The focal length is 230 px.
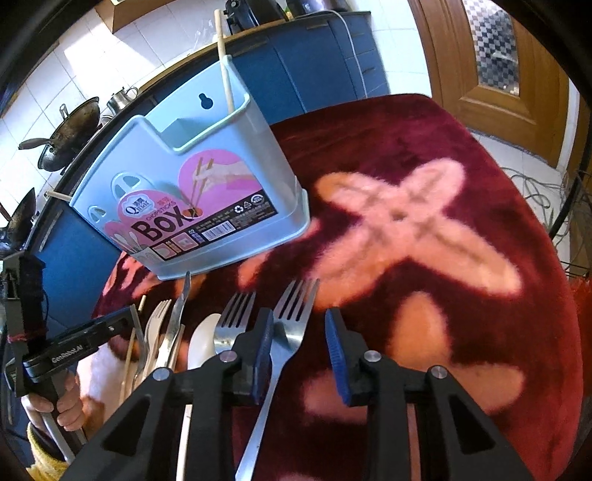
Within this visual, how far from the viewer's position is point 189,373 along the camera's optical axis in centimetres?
6.8

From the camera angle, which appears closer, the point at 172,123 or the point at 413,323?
the point at 413,323

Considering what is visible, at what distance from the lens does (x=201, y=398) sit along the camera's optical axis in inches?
2.14

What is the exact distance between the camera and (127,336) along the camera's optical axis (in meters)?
0.185

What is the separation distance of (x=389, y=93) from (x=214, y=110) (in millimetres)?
1483

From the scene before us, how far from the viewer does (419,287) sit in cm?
11.2

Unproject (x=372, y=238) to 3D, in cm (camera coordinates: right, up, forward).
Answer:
(5.0, 1.2, 14.5)

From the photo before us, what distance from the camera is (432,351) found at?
3.46 inches

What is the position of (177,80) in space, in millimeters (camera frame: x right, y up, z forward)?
(-344, 509, 435)

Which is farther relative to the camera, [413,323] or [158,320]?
[158,320]

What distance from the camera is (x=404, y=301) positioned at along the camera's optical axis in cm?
11.1

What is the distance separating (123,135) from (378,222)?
0.583 ft

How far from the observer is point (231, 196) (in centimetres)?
14.2

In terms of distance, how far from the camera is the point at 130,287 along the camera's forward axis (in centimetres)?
24.5

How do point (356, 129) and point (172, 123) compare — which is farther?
point (356, 129)

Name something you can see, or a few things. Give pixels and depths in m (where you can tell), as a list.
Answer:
- pale blue plastic utensil box (192, 185): 0.130 m
- glazed door (492, 48)
- steel fork (292, 318): 0.127 m

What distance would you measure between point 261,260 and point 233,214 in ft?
0.135

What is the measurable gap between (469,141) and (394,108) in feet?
0.415
